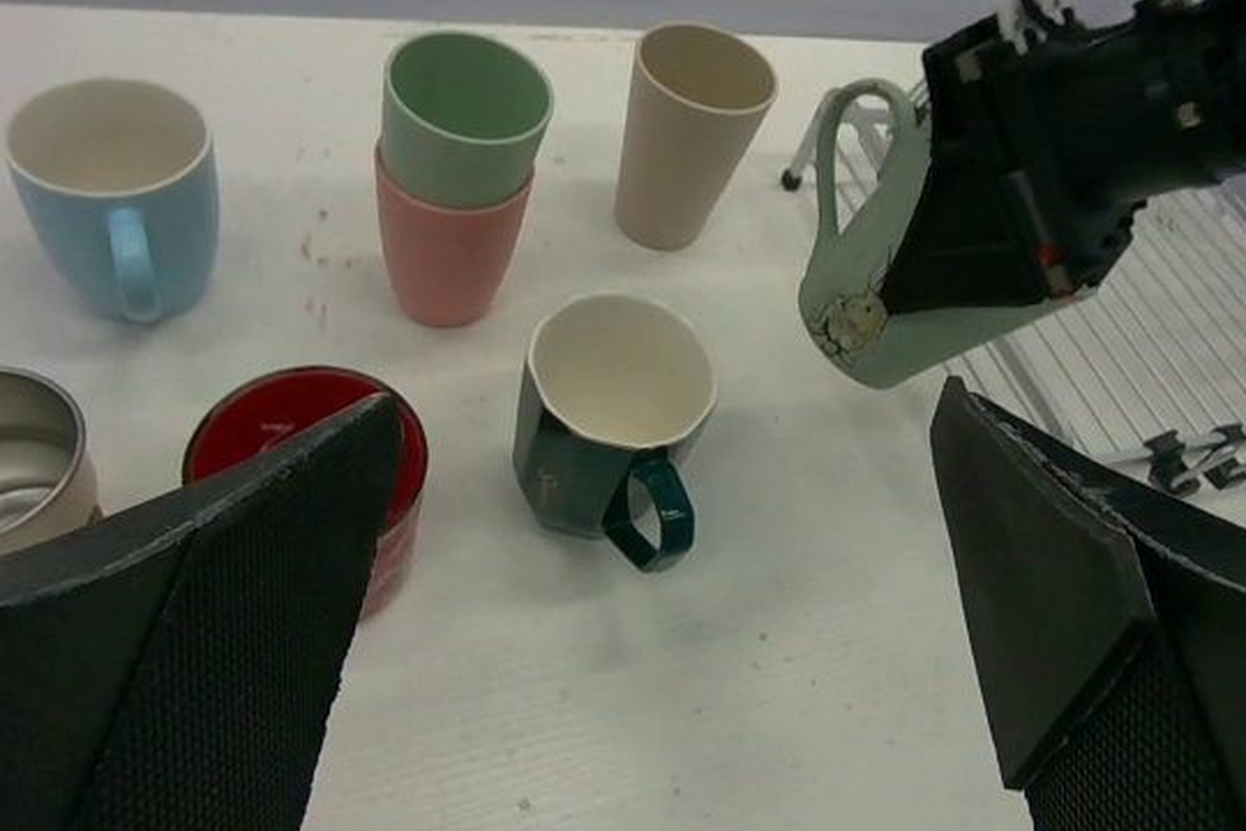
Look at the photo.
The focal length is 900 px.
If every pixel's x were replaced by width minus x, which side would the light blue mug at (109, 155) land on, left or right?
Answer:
right
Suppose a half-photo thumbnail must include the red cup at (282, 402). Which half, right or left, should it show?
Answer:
left
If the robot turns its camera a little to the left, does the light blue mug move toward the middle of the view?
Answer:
yes
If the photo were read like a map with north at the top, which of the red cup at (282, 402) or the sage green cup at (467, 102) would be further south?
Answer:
the red cup
